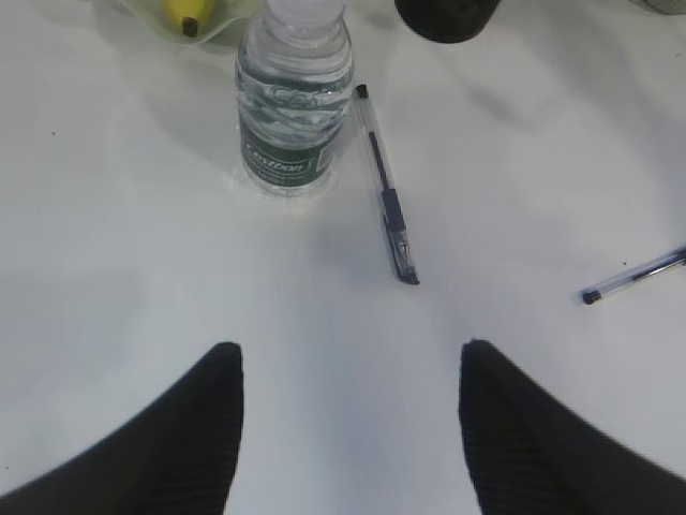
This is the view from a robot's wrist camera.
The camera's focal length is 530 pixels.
How far does the point at column 394, row 403 sit from the point at column 264, row 449? (in millimeters) Tell me briefly.
Best guess: 83 millimeters.
What's the distance between the point at column 319, row 355 and the point at column 291, row 133? (in millimeters) Tell me briefly.
140 millimeters
How far is the point at column 38, row 123 from where the picture was taken? (in millimeters) Answer in a sentence.
I'd say 346 millimeters.
What's the camera's distance to the point at column 394, row 403? (in millimeters) Answer in a sentence.
That's 327 millimeters.
Is the point at column 291, row 133 further away from the camera than the point at column 264, row 449?
no
what is distance of the point at column 399, row 63 to the camera
(in millimeters) Tell me briefly.
About 400 millimeters from the camera.
What's the depth to the point at column 319, row 355? (in millimeters) Tell me briefly.
329 millimeters, roughly.
